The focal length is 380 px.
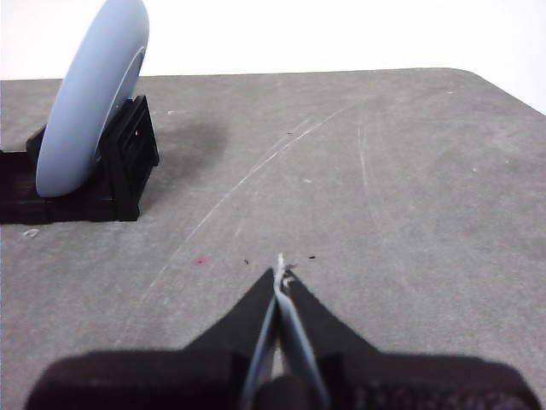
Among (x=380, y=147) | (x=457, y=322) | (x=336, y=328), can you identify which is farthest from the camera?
(x=380, y=147)

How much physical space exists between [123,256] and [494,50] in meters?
0.768

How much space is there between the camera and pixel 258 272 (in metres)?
0.297

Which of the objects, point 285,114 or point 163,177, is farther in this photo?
point 285,114

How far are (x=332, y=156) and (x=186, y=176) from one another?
170mm

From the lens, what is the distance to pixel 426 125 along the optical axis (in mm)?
529

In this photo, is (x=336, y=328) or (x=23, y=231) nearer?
(x=336, y=328)

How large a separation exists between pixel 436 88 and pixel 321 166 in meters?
0.349

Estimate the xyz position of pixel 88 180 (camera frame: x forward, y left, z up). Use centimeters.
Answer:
(34.5, 17.1, 2.1)

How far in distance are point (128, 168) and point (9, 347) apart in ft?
0.532

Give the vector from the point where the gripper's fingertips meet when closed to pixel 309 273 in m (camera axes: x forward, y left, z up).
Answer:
(0.161, -0.023, -0.028)

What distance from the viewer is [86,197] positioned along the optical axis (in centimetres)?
34.0

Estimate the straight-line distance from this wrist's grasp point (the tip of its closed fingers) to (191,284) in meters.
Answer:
0.169

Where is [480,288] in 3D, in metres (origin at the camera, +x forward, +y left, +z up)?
(0.282, -0.146, -0.062)

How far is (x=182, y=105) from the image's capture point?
0.594 m

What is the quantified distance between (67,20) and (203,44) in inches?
9.10

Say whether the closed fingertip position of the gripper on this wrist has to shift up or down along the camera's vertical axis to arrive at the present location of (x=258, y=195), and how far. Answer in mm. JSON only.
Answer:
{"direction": "up", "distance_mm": 34}

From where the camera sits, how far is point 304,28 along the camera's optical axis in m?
0.702

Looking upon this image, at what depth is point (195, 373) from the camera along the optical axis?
53 millimetres

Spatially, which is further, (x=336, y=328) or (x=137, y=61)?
(x=137, y=61)

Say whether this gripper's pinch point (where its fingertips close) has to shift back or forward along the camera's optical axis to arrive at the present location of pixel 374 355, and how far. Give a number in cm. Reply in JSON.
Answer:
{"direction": "back", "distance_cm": 7.5}

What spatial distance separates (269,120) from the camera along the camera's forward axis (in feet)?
1.804

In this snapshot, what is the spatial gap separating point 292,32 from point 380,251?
20.82 inches

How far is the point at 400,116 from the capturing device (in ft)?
1.824

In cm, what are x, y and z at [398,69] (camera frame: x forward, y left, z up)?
(75.6, -23.3, 26.3)

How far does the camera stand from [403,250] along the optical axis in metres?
0.315

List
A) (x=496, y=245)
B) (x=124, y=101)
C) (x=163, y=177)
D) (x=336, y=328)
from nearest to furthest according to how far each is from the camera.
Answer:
(x=336, y=328)
(x=496, y=245)
(x=124, y=101)
(x=163, y=177)
